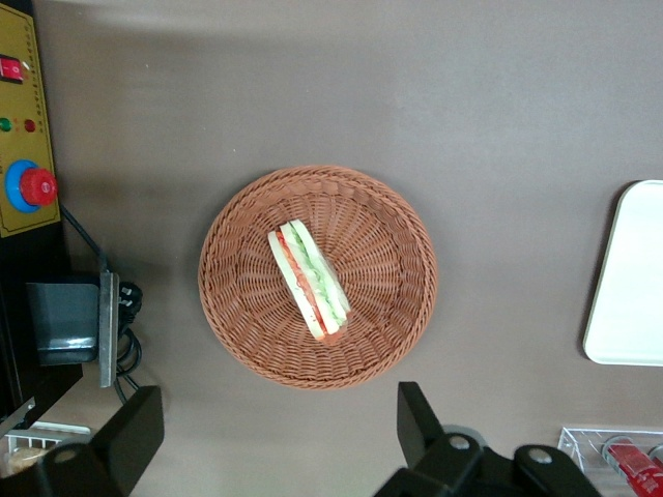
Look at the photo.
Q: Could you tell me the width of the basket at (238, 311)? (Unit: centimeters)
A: Just about 29.0 cm.
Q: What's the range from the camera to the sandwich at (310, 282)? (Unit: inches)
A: 17.7 in from the camera.
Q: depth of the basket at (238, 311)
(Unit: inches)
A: The basket at (238, 311) sits about 21.1 in away.
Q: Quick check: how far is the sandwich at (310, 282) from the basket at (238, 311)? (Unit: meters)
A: Around 0.141 m, point to point.
